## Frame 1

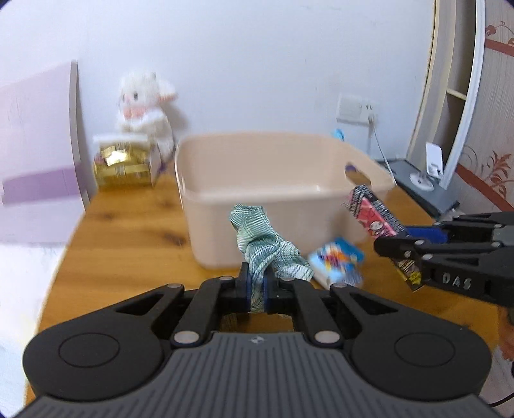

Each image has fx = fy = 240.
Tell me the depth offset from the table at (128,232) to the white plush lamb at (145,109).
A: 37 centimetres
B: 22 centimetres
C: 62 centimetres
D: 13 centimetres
D
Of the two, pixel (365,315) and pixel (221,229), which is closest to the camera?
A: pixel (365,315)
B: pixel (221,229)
A
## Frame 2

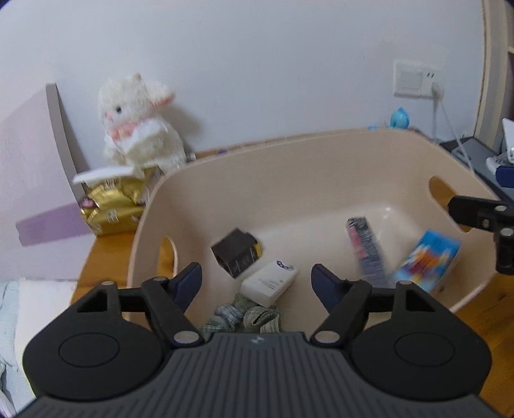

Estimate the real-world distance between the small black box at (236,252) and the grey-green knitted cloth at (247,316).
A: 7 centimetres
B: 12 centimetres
A
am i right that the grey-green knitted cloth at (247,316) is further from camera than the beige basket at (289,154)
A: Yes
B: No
B
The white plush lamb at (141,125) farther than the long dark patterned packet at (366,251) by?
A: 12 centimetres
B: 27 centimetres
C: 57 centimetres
A
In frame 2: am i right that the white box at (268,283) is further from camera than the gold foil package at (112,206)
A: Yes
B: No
B
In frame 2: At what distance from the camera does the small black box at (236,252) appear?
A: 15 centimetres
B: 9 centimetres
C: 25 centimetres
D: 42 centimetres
C
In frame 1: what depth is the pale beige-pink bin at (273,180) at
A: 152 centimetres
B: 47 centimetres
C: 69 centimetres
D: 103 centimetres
B
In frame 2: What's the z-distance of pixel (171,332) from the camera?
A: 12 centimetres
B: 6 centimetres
B
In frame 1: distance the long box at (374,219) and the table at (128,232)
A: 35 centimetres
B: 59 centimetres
A
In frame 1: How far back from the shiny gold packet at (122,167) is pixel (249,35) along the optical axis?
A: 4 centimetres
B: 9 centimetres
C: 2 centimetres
B
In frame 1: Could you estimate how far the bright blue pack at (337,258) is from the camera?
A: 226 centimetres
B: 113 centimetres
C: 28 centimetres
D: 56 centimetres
C
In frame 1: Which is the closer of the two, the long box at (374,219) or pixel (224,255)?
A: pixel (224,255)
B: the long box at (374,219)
B
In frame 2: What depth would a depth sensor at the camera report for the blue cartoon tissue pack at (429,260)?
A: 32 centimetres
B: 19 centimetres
B
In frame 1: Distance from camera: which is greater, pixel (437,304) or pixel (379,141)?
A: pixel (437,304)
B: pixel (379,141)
B
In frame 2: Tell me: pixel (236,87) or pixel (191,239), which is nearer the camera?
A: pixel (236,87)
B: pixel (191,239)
B
